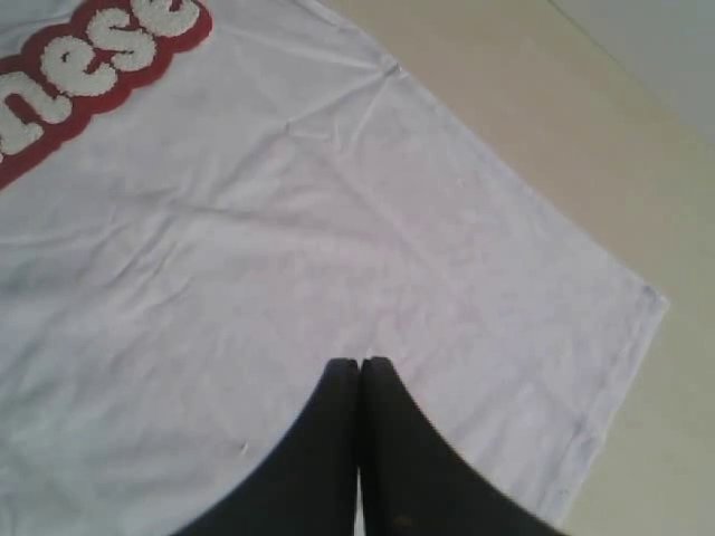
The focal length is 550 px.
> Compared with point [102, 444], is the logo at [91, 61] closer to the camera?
nope
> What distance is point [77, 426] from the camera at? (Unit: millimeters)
304
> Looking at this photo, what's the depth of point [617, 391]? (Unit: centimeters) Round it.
41
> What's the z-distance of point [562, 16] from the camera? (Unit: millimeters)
507
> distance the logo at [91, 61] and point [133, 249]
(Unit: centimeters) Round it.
13
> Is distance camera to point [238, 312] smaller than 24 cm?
nope
